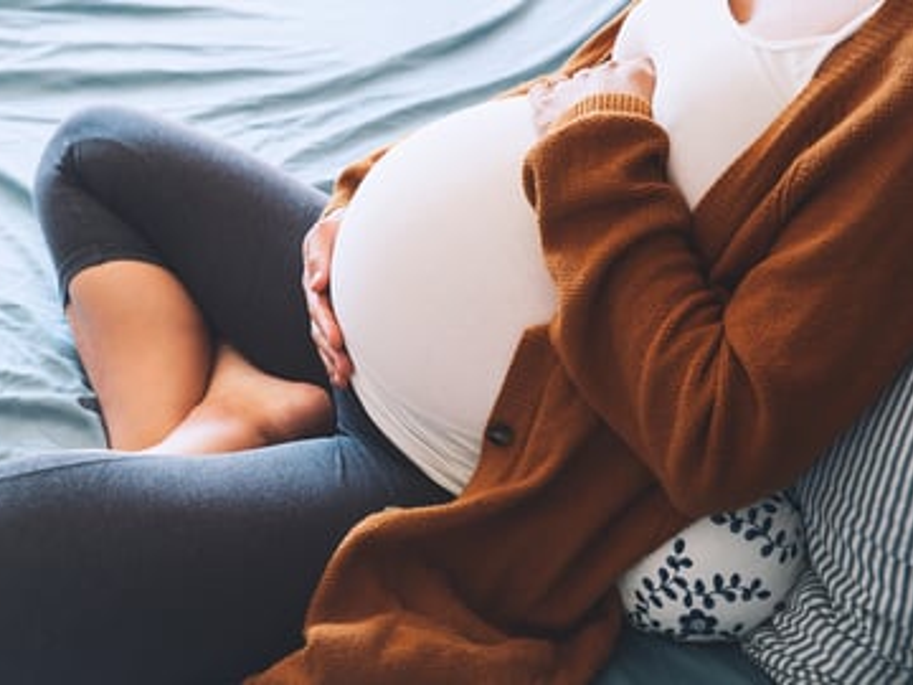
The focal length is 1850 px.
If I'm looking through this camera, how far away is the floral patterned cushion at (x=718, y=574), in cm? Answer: Roughly 172.3 centimeters.
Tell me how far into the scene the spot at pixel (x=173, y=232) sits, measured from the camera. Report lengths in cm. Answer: Estimated at 214.2 centimeters.
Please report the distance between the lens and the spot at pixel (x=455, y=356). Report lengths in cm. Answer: 180.7 centimeters.
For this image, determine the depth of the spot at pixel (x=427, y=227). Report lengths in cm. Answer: That's 185.8 centimeters.
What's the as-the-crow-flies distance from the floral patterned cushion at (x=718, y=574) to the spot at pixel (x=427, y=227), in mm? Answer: roughly 447 millimeters
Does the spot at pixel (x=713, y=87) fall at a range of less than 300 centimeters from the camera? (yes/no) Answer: Yes.
